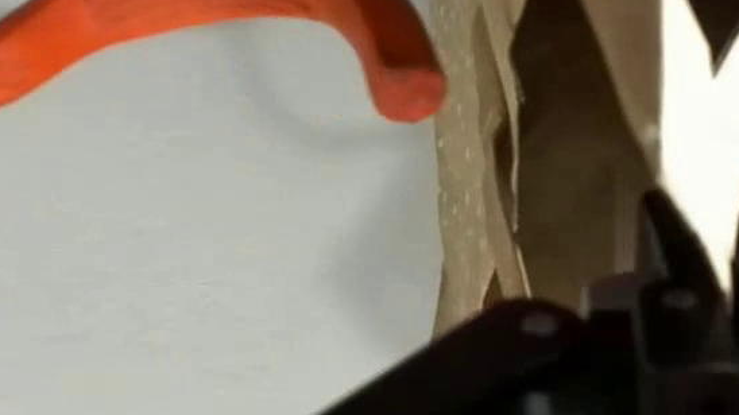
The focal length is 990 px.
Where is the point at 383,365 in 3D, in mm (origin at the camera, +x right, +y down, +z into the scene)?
(9, 81, 517)

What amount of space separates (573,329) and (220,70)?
1.597ft

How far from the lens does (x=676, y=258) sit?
0.139 metres

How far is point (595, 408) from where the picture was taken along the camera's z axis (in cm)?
12.1

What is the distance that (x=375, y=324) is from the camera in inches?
20.80

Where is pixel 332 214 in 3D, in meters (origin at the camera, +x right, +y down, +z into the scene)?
(-0.019, 0.004, 0.555)

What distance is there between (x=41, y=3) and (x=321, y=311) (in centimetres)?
32.1

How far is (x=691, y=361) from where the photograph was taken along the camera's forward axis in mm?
112

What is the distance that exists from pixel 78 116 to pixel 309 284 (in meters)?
0.149

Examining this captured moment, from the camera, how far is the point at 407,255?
55.2cm

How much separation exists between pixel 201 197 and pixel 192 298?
0.193 ft

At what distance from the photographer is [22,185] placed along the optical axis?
20.36 inches

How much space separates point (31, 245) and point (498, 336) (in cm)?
42.2

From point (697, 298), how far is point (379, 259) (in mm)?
423

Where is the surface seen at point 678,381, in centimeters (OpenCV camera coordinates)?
(3.2, 1.8, 10.1)

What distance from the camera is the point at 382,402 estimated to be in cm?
10.9

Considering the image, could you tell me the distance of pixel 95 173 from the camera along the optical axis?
531 millimetres

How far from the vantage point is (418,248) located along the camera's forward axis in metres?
0.559
